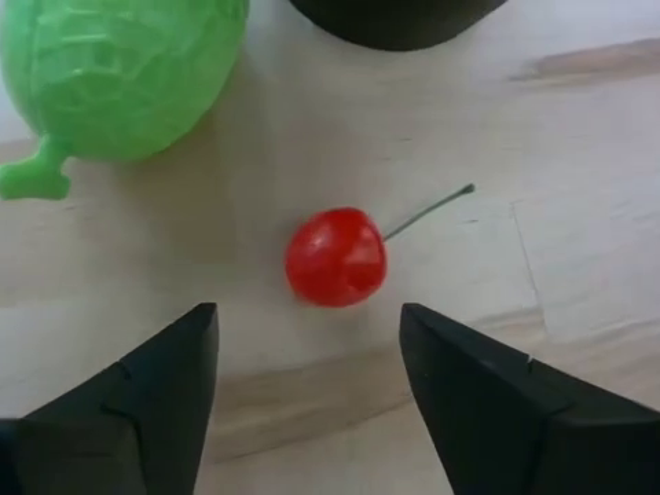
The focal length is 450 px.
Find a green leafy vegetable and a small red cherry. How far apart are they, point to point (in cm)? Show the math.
Green leafy vegetable: at (118, 69), depth ≈ 8.7 cm
Small red cherry: at (336, 257), depth ≈ 10.7 cm
Offset in the image plane ≈ 5.8 cm
Depth offset = 10.7 - 8.7 = 2.0 cm
Distance = sqrt(offset in the image plane^2 + depth offset^2) = sqrt(5.8^2 + 2.0^2) = 6.1 cm
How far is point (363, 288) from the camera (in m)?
0.111
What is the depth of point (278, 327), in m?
0.123
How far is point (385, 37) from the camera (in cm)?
13.0
